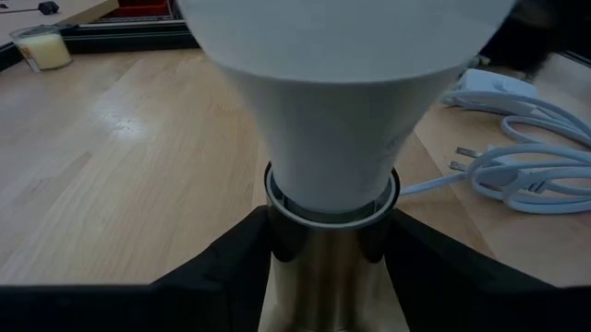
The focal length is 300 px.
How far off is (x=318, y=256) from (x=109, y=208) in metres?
0.162

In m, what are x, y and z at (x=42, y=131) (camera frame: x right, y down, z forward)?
(-0.226, -0.032, 0.262)

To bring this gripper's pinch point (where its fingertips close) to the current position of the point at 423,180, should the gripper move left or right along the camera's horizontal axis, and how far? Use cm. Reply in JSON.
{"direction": "right", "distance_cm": 7.5}

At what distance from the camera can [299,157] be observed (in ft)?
0.199

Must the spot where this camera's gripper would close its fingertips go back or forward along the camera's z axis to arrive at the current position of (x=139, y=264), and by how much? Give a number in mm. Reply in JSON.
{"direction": "forward", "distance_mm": 47}

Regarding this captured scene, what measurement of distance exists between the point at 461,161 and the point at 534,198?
5.0cm

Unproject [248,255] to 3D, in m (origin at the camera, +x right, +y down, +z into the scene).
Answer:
(-0.012, 0.021, 0.072)

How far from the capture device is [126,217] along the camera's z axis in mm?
182

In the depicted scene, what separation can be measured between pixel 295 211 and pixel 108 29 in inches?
19.40

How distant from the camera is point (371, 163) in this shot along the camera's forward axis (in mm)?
61

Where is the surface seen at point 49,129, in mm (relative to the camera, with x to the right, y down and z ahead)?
(-222, -34, 264)

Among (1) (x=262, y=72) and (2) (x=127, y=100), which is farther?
(2) (x=127, y=100)

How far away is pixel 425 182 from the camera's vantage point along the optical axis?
18.6cm

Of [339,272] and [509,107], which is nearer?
[339,272]

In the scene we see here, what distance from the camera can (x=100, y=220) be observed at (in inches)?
7.09

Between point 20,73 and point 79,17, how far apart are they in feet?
1.057

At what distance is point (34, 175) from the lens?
214 mm

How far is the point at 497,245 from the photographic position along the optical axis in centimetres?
15.9

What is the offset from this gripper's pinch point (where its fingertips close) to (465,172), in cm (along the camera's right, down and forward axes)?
(9.3, -1.6, 7.3)

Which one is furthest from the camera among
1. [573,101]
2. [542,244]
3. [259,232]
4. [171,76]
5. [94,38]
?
[94,38]

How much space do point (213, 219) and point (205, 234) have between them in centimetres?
1.2

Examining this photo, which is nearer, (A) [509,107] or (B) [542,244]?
(B) [542,244]

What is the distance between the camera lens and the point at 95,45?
41.1cm

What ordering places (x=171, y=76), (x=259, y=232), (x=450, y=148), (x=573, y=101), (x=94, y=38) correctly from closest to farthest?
(x=259, y=232), (x=450, y=148), (x=573, y=101), (x=171, y=76), (x=94, y=38)

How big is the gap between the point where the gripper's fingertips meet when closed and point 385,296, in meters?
0.057

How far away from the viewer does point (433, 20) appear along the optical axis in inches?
1.69
